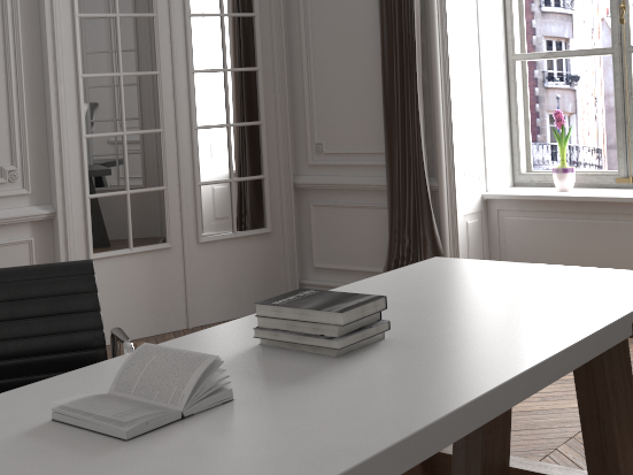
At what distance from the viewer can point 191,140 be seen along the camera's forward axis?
5948 millimetres

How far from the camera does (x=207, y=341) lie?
2.58 meters

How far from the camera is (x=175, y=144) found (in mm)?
5883

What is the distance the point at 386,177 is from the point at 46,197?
192 cm

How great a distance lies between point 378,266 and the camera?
20.3 ft

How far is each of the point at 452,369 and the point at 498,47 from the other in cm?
421

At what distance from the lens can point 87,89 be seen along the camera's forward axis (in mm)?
5529

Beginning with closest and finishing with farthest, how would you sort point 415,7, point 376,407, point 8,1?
point 376,407
point 8,1
point 415,7

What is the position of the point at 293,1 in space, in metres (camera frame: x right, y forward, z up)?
(-0.14, 6.29, 1.48)

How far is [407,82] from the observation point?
5.75 meters

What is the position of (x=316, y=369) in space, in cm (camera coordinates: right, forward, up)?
(0, 227, -29)

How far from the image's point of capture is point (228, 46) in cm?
604

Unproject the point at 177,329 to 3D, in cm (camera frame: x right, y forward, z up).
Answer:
(-81, 601, -53)

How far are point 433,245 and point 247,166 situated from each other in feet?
4.10

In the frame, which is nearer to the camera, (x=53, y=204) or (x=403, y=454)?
(x=403, y=454)

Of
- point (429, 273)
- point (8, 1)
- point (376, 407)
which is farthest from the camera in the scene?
point (8, 1)

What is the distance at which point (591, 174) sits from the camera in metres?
5.98

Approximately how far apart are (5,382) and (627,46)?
13.8 feet

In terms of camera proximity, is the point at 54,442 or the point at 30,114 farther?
the point at 30,114

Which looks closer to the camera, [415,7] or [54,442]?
[54,442]

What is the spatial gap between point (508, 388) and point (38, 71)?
13.0ft

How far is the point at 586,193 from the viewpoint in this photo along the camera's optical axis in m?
5.73

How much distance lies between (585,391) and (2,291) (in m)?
1.59
